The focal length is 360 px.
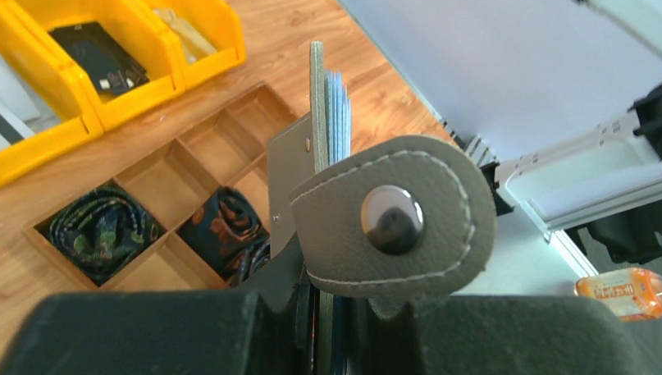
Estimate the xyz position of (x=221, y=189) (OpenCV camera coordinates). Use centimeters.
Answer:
(-12.2, 0.3, 40.0)

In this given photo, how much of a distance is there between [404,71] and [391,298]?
36.03 inches

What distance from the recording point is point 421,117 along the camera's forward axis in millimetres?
793

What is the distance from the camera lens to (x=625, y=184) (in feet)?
2.443

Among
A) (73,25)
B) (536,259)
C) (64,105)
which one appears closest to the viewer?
(64,105)

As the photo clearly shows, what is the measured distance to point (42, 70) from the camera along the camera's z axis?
1.227ft

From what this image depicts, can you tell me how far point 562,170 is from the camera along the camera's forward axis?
0.484 m

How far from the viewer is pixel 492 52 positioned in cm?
76.5

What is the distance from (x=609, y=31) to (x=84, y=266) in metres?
0.877

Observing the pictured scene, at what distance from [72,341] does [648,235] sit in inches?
106.25

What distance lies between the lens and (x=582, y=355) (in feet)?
0.100

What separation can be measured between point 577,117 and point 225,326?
903mm

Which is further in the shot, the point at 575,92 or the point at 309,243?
the point at 575,92

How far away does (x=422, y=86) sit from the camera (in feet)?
2.946

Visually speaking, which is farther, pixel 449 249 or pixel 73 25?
pixel 73 25

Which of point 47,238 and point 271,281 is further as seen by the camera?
point 47,238

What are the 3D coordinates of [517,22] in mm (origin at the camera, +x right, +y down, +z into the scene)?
(380, -336, 710)

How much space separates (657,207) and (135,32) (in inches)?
107.22

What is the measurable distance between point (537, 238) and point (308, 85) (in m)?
0.651

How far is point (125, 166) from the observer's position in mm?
383

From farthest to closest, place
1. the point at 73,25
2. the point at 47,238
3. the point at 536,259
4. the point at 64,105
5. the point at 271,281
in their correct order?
1. the point at 536,259
2. the point at 73,25
3. the point at 64,105
4. the point at 47,238
5. the point at 271,281

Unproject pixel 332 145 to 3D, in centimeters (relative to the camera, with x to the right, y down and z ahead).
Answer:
(0.1, -1.2, 10.3)

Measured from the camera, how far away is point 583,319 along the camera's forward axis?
32 millimetres
